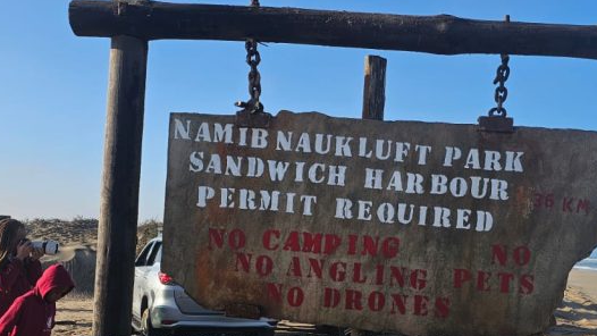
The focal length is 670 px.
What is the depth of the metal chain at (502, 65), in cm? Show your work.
Opposite edges: (505, 14), (504, 122)
Physical span ≈ 40.4 cm
Apparent span = √((505 - 504)² + (122 - 14)²) = 108 px
Distance = focal length · physical span / apparent span = 670 · 40.4 / 108 = 250.6 cm
